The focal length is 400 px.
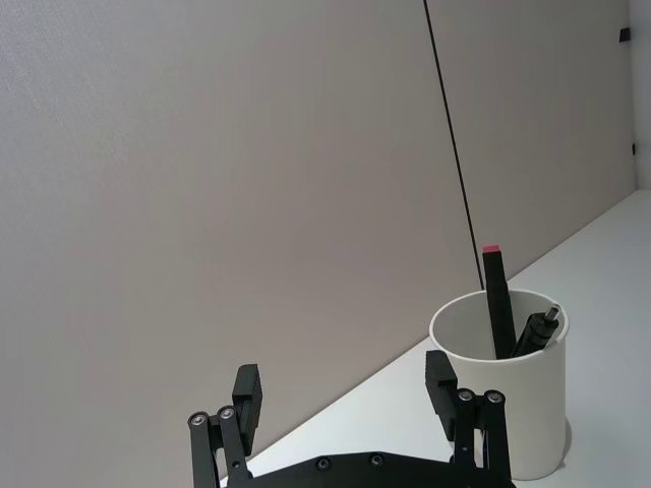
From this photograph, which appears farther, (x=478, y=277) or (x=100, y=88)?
(x=478, y=277)

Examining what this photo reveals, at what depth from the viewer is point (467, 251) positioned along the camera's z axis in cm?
48.0

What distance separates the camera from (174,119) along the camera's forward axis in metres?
0.298

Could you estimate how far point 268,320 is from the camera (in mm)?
355

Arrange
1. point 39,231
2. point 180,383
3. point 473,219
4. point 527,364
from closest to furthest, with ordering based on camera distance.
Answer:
point 527,364, point 39,231, point 180,383, point 473,219

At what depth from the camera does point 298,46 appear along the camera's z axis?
0.343m

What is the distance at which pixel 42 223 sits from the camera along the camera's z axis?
262mm

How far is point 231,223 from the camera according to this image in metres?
0.329

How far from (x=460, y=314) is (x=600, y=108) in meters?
0.483

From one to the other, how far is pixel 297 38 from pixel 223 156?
12.3cm

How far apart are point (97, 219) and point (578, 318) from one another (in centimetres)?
45.5

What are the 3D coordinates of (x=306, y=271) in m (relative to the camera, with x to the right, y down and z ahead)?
(-0.019, 0.031, 0.371)

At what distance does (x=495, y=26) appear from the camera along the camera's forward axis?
1.516 ft

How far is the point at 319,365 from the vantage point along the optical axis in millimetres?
389

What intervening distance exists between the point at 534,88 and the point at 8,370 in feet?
1.976

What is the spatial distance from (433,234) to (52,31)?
0.376 meters

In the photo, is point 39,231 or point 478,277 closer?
point 39,231

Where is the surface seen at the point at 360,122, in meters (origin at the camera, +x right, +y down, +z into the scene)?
(0.032, -0.111, 0.384)

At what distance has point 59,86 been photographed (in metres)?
0.260

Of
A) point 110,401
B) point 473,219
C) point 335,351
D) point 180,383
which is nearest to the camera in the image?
point 110,401

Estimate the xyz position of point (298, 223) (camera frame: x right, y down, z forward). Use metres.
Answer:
(-0.026, -0.014, 0.361)

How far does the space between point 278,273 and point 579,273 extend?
1.245 ft

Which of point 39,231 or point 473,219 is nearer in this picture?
point 39,231
